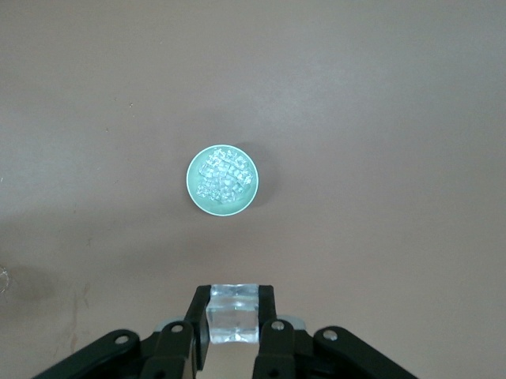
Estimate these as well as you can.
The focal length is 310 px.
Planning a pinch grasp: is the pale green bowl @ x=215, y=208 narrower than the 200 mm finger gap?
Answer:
yep
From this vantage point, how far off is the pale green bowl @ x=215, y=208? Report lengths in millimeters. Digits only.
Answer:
596
